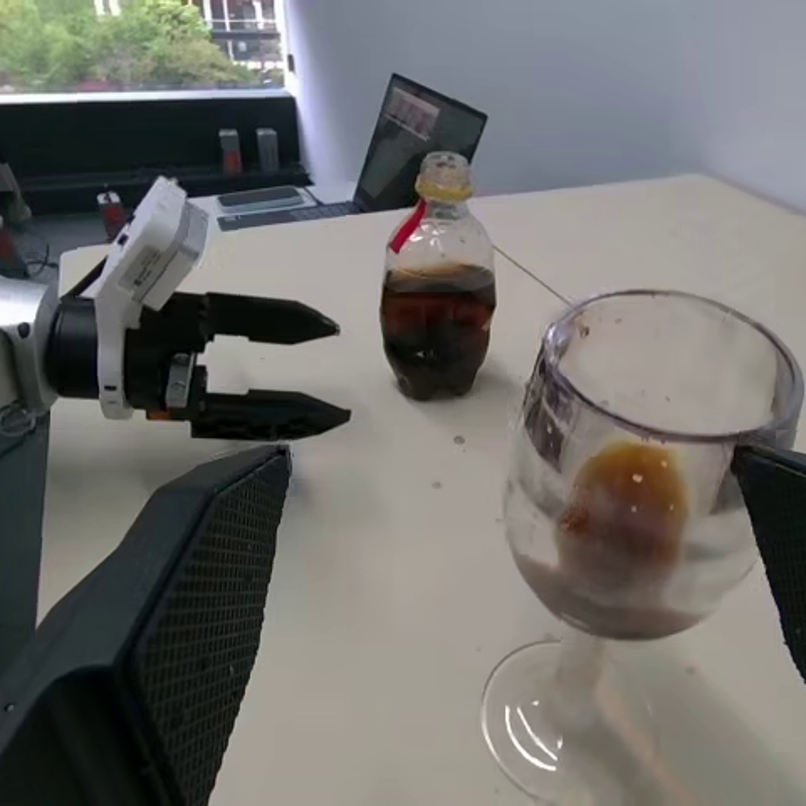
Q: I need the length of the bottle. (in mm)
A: 140
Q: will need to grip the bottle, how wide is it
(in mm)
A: 63
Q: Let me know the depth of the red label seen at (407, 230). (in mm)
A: 365
